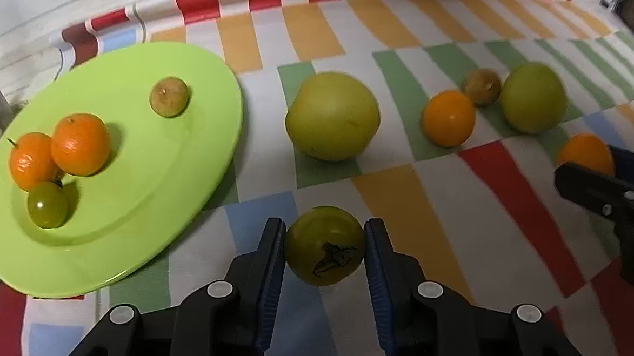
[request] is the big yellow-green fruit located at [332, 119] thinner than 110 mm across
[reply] Yes
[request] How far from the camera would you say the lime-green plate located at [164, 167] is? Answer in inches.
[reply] Approximately 7.0 in
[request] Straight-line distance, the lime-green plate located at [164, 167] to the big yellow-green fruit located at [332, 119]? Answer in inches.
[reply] Approximately 4.0 in
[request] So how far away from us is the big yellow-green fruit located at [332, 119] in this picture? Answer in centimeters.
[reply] Approximately 16.3 cm
